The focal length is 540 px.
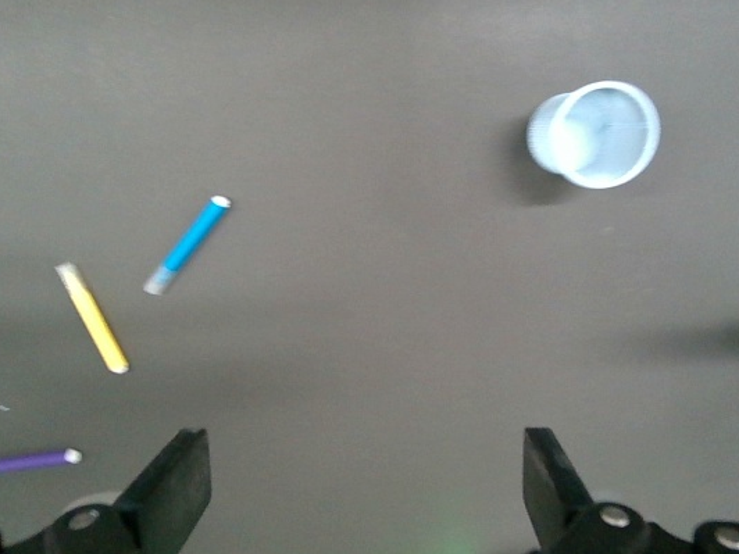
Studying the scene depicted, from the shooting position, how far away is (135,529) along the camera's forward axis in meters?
0.116

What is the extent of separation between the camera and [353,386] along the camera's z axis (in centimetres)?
62.8

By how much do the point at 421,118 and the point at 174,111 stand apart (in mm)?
251

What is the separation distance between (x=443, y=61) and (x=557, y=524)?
0.490m

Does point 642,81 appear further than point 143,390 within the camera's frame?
No

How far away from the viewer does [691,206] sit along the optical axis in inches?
21.94

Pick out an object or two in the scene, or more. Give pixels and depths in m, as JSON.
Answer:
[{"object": "blue cup", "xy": [593, 135], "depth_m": 0.536}]

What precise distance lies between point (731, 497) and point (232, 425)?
24.47 inches

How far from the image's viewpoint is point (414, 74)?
0.529 meters

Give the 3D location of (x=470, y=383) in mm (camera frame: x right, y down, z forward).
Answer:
(117, 123, 623)

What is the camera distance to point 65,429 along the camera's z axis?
654 mm

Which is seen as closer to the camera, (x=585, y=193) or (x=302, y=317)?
(x=585, y=193)

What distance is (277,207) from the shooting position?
57.1 cm

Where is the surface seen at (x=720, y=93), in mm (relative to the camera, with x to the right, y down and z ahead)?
(359, -188, 524)

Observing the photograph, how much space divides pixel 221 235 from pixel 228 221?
17 millimetres

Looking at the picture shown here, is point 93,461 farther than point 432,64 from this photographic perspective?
Yes

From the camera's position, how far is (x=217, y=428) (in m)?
0.648

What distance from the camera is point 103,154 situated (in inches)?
22.09
